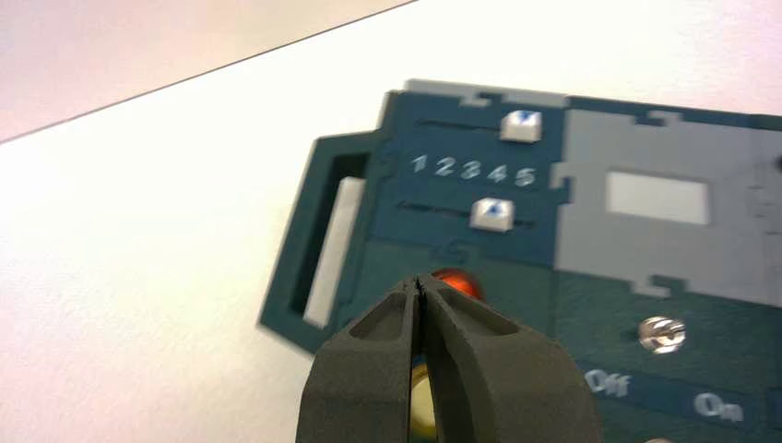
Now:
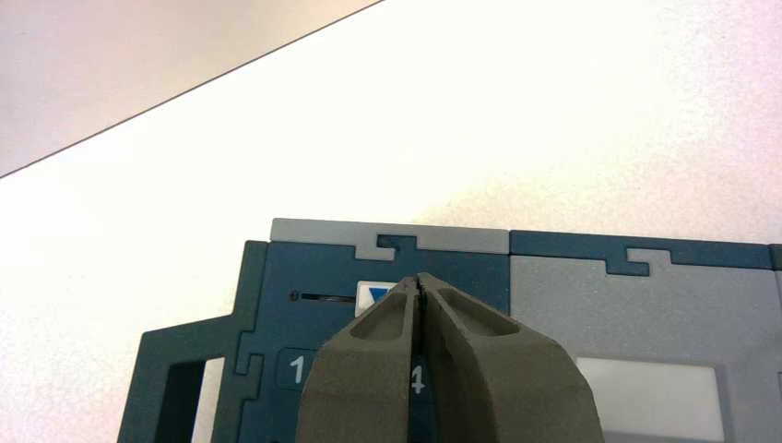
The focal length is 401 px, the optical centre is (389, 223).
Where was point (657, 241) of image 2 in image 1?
[673, 107]
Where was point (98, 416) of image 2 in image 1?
[237, 243]
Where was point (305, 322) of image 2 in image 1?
[426, 137]
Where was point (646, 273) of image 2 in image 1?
[664, 125]
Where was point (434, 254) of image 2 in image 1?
[516, 104]
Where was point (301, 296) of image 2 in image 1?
[424, 122]
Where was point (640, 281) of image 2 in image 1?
[658, 129]
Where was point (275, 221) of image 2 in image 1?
[408, 79]
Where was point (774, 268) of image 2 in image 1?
[752, 127]
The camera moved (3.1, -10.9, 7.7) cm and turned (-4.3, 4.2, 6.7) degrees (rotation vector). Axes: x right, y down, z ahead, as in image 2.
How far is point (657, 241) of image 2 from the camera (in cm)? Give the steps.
In image 1: (673, 107)
Lens distortion: small
Corrected for the turn = (673, 107) rotated by (4.3, -4.2, -6.7) degrees = (621, 50)
Parallax in y = 50 - 241 = -191 px
Pixels from centre = 50 - 223 = -173 px
Depth = (focal length * move down - pixels from centre * move ahead) / parallax = (401 * (-10.9) - (-173) * 7.7) / (-191) = (-4370.9 - (-1332.1)) / (-191) = -3038.8 / (-191) = 15.9 cm
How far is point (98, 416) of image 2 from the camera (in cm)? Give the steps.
In image 1: (237, 243)
Lens distortion: small
Corrected for the turn = (237, 243) rotated by (4.3, -4.2, -6.7) degrees = (205, 233)
Parallax in y = 233 - 416 = -183 px
Pixels from centre = 233 - 223 = 10 px
Depth = (focal length * move down - pixels from centre * move ahead) / parallax = (401 * (-10.9) - 10 * 7.7) / (-183) = (-4370.9 - 77) / (-183) = -4447.9 / (-183) = 24.3 cm
